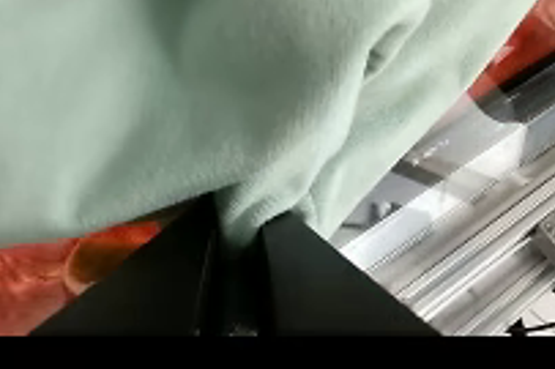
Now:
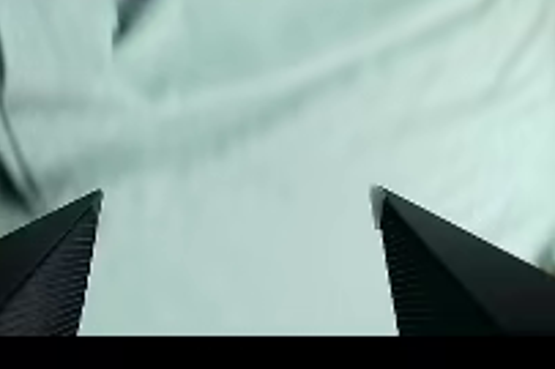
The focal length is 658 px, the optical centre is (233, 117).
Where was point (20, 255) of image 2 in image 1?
on the gripper
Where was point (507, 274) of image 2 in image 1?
on the gripper
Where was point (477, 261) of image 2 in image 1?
on the gripper
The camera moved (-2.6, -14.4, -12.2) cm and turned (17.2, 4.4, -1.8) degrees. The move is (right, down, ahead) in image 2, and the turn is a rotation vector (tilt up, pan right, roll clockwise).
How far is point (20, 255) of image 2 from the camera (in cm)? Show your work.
In image 1: it moves with the camera, so can't triangulate
Depth ≈ 9.1 cm
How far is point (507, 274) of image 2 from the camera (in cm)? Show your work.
In image 1: it moves with the camera, so can't triangulate
Depth ≈ 8.5 cm
